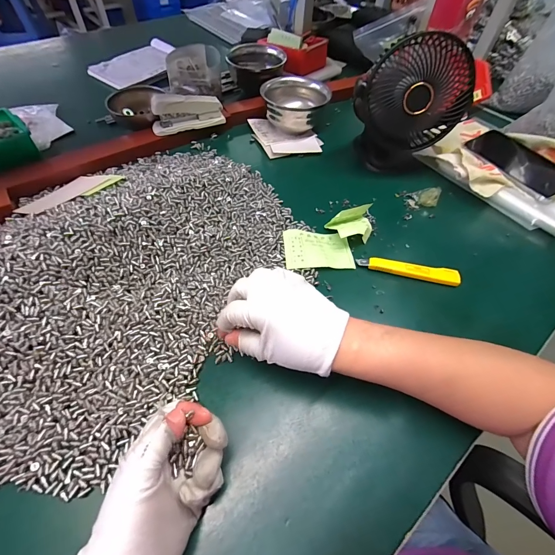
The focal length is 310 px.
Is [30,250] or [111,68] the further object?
[111,68]

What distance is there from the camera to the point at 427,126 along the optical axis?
47.4 centimetres

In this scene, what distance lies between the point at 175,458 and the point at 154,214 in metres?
0.288

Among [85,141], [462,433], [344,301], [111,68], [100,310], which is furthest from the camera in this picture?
[111,68]

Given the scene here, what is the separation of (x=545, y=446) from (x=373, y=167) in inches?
17.16

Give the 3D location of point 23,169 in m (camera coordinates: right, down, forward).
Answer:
(-0.406, -0.172, 0.491)

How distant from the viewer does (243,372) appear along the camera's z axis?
0.323 m

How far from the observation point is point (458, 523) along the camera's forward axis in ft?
1.361

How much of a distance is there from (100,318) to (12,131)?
0.385 meters

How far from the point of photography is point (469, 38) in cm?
74.6

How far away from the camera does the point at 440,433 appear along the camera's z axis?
0.938ft

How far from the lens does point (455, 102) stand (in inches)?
17.61

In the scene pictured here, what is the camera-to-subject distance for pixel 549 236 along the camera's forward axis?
1.483ft

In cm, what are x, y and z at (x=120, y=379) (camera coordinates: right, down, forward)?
(-15.4, 10.0, 30.0)

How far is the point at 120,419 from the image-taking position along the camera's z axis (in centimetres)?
28.4

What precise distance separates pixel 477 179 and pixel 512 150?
0.506 feet

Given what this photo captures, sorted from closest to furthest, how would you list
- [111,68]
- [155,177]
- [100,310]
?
1. [100,310]
2. [155,177]
3. [111,68]

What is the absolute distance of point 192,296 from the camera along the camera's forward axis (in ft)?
1.159

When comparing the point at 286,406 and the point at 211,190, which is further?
the point at 211,190

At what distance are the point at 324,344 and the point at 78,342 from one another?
24.5 centimetres

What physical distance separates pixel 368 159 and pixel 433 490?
46.3 cm

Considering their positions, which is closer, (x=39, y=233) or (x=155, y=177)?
(x=39, y=233)

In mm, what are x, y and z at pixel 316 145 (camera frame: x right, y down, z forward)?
(72, -241, 559)
